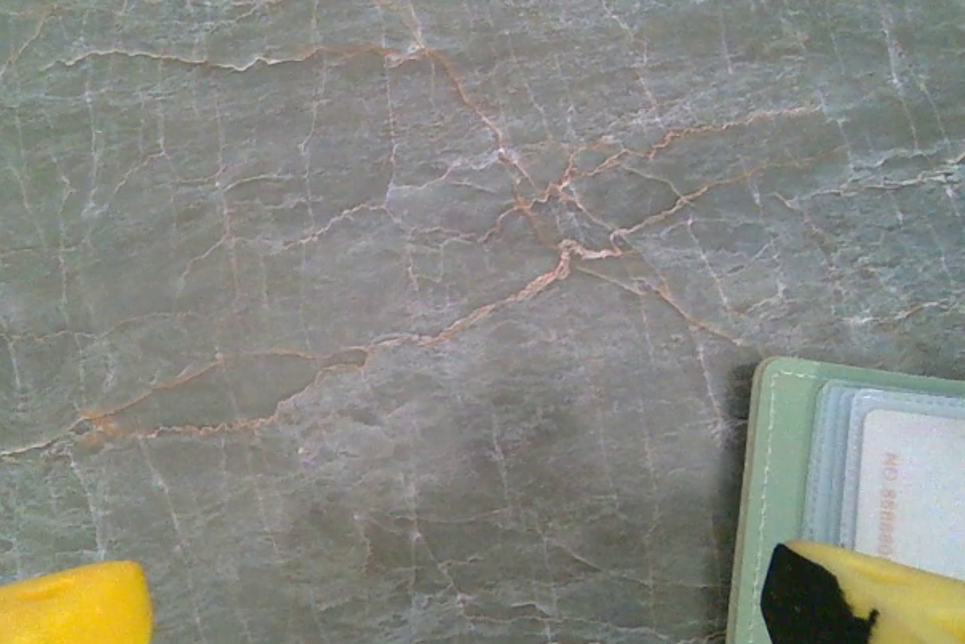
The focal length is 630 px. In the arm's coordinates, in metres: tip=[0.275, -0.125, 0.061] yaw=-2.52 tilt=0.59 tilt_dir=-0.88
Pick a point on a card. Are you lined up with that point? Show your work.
Card: at (921, 494)
Where the gripper would land: (467, 525)
Error right in the image ≈ 0.093 m
Error up in the image ≈ 0.007 m
Image right, in the arm's axes = (cos(yaw), sin(yaw)) = (cos(-2.52), sin(-2.52)) = (-0.813, -0.582)
Image up, in the arm's axes = (-sin(yaw), cos(yaw)) = (0.582, -0.813)
Move = error right × image right + error up × image up = 0.093 × (-0.813, -0.582) + 0.007 × (0.582, -0.813) = (-0.072, -0.060) m
Target = tip + move = (0.275, -0.125) + (-0.072, -0.060) = (0.203, -0.185) m
Length of the move = √((-0.072)² + (-0.060)²) = 0.094 m
Lined up (within 0.02 m)? 0.094 ≥ 0.02, so no
